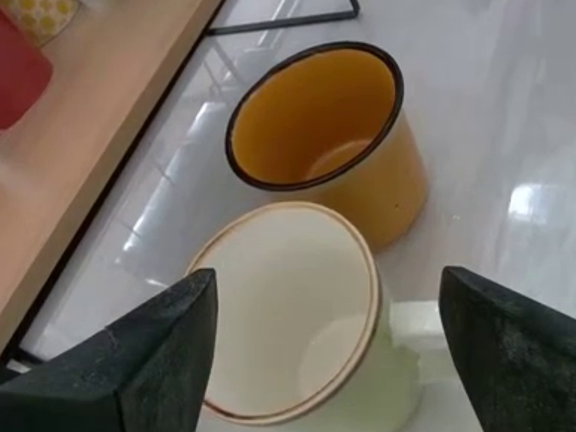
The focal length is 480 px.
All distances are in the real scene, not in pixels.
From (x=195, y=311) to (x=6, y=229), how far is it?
224mm

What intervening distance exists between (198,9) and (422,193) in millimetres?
189

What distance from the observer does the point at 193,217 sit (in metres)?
0.43

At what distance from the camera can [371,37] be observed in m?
0.45

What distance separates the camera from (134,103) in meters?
0.28

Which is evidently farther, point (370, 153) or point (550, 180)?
point (550, 180)

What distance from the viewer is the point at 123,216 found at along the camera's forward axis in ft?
1.55

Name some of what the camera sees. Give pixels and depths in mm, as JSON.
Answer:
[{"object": "amber mug", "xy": [322, 135], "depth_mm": 354}, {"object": "cream mug", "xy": [300, 313], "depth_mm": 194}]

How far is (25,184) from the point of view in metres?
0.28

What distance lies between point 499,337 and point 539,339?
1.1 centimetres

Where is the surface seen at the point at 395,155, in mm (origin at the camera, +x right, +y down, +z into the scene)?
(60, -34, 268)

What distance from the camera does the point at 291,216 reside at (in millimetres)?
218

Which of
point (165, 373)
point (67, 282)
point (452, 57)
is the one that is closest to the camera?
point (165, 373)

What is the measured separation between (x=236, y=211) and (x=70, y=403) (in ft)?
1.18

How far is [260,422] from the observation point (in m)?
0.17

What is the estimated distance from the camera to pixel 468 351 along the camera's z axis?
9.4 cm

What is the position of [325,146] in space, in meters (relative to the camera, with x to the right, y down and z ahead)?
(0.028, -0.052, 0.361)

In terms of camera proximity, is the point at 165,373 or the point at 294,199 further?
the point at 294,199
